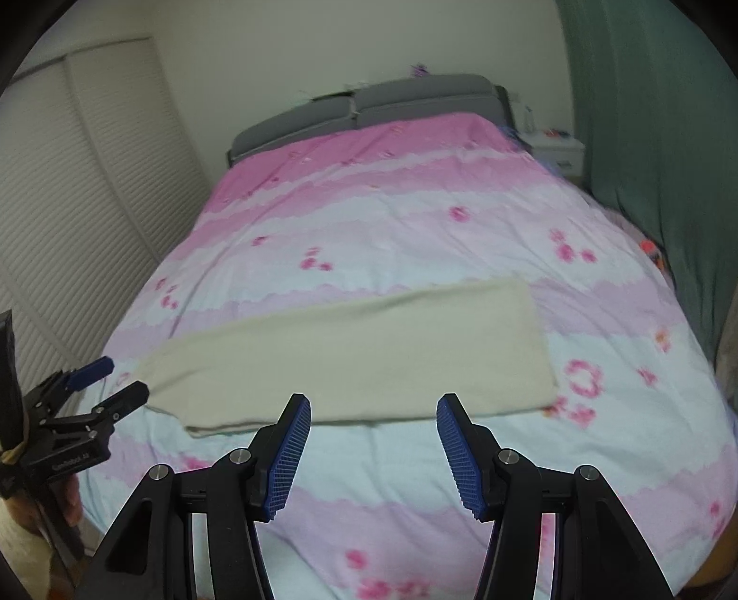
1. What is the true 3D distance from the white nightstand located at [558, 150] to the spot at pixel [533, 136]? Tell me briefly.
Best guess: 0.23 meters.
2. Find a grey headboard and give the pixel.
[369, 104]
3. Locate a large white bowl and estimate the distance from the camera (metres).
I don't see the large white bowl anywhere in the frame.
4. Estimate depth: the spot at pixel [423, 112]. Tell me briefly.
About 1.42 meters.
